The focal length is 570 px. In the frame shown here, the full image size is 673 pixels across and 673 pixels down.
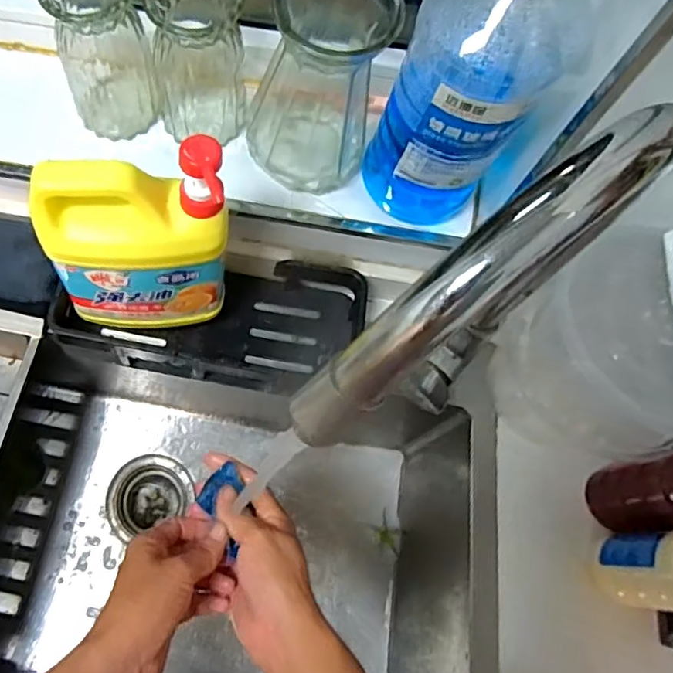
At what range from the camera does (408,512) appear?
0.752m

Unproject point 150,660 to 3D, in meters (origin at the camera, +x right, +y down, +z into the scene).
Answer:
(-0.118, 0.197, 0.351)

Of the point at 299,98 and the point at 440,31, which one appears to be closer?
the point at 440,31

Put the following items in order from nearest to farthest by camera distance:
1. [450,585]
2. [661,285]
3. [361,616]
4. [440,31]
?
[440,31] < [661,285] < [450,585] < [361,616]

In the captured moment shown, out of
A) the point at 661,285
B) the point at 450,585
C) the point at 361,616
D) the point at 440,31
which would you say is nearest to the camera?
the point at 440,31

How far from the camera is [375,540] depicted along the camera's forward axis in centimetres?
75.1

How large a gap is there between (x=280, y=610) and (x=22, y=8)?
60.0 cm

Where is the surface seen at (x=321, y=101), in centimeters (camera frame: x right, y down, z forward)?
(-1.9, -22.6, 53.3)

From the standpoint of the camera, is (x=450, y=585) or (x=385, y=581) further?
(x=385, y=581)

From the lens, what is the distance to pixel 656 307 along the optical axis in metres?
0.487

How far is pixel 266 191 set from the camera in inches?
20.94

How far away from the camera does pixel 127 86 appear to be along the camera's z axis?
47.2 centimetres

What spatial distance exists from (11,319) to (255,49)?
0.363m

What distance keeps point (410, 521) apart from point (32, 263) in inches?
20.86

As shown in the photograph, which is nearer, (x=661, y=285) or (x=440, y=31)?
(x=440, y=31)

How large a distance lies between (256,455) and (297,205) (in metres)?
0.373

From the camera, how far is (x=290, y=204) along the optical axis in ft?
1.783

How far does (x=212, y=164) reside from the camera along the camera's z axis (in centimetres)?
35.9

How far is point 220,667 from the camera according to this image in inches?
26.45

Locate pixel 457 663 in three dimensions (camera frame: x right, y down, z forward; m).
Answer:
(0.098, 0.287, 0.562)

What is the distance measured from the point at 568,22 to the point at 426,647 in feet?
1.883

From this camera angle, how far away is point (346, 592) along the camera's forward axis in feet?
2.393

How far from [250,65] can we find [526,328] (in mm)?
355
